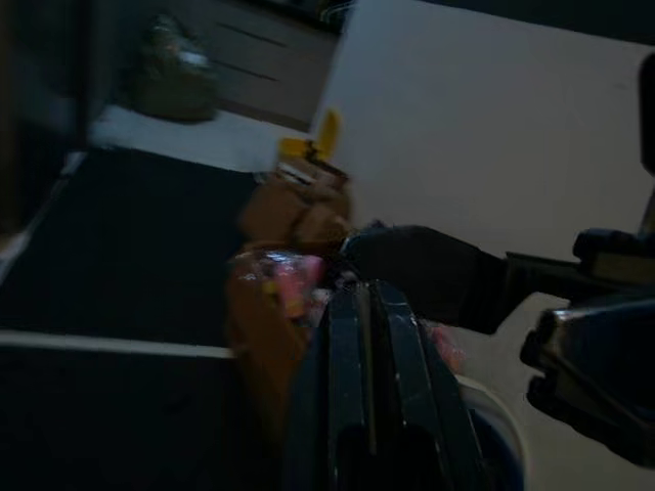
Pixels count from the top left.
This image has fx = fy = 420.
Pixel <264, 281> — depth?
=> 35.0 in
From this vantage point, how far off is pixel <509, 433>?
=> 31.6 in
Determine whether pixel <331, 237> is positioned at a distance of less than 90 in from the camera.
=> yes
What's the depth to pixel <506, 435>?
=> 31.5 in
